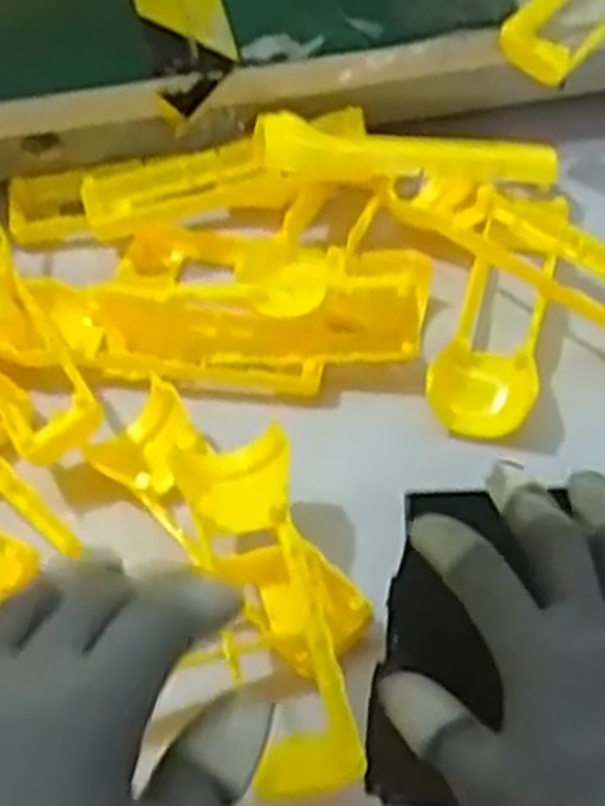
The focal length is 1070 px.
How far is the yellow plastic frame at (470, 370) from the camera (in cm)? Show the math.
Endpoints: (538, 289), (474, 441)
Real size ≈ 8.4 cm
Size in the image = sqrt((538 - 474)^2 + (441 - 289)^2) = 165 px
Distance = focal length * real size / size in the image = 1070 * 8.4 / 165 = 54.5 cm
